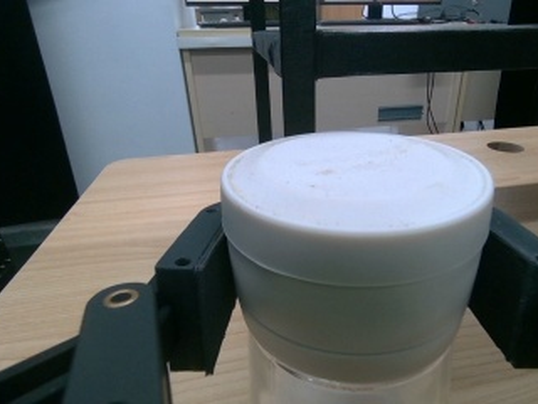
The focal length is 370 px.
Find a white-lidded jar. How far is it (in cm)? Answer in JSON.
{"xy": [355, 209], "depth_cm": 6.3}
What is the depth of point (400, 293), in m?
0.062
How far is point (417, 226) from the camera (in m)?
0.059
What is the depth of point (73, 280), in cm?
23.7
